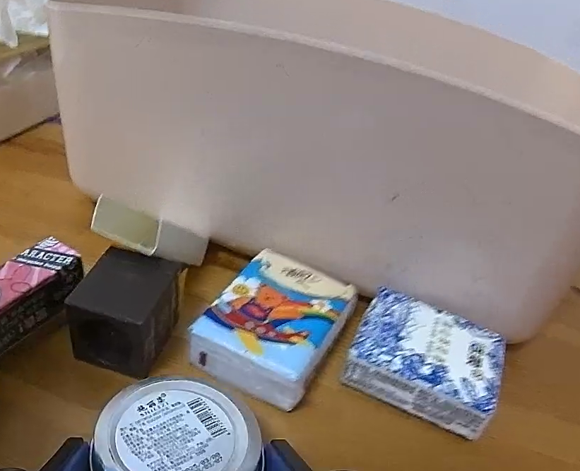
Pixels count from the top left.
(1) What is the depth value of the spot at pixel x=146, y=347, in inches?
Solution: 7.4
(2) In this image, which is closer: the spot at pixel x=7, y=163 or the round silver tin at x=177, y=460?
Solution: round silver tin at x=177, y=460
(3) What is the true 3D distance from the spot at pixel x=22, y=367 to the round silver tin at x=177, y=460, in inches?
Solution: 4.1
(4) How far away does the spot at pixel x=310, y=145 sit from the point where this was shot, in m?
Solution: 0.210
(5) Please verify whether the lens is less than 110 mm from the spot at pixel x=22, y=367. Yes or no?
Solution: no
